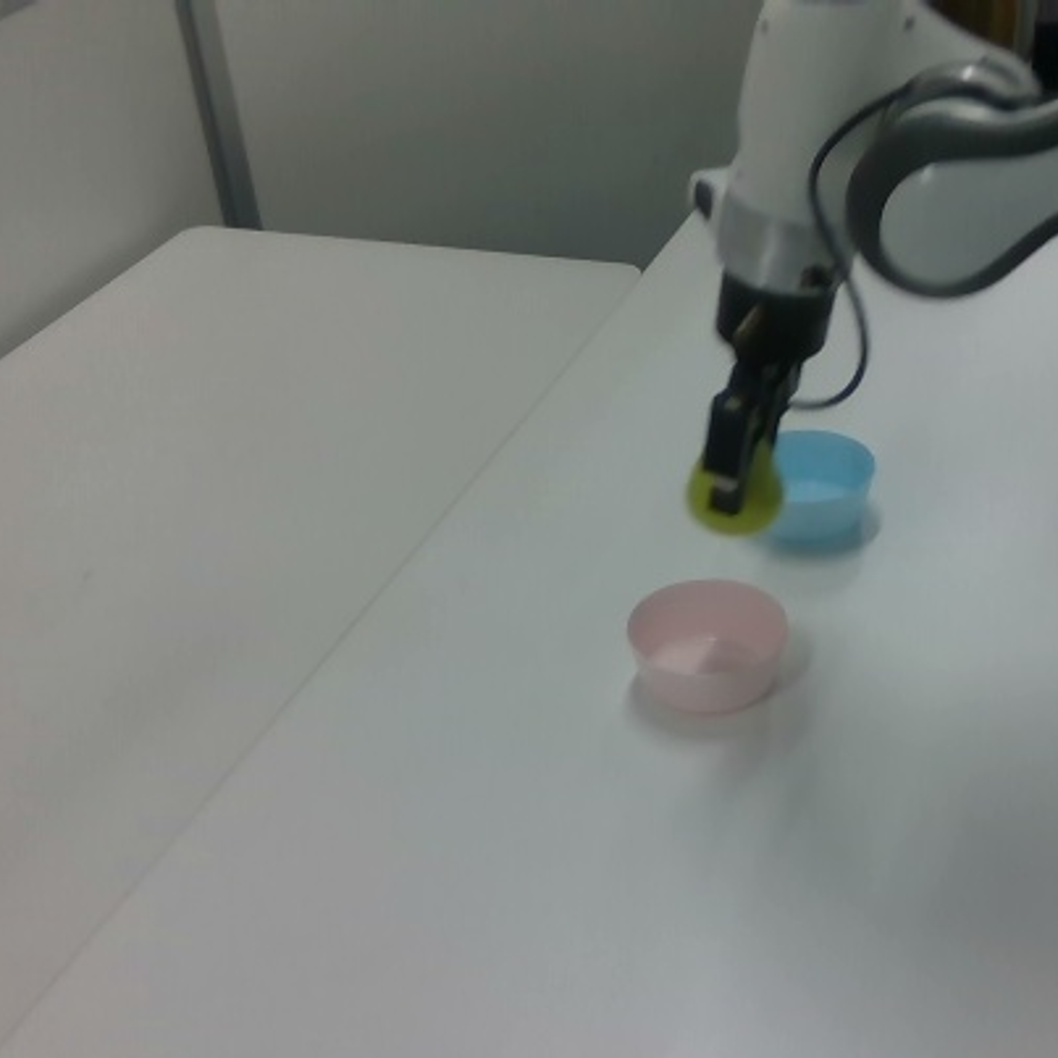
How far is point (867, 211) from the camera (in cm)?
85.5
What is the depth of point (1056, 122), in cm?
80.9
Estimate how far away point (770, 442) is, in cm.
114.1
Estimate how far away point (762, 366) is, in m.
1.022
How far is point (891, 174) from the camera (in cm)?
83.8
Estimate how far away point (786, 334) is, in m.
1.005
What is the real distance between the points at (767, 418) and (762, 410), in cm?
0.9
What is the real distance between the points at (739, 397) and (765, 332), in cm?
4.5
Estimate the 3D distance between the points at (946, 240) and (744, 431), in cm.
21.7
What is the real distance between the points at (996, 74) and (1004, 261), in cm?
11.9
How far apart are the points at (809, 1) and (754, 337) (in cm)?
20.9
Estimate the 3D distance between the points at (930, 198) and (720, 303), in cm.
21.7
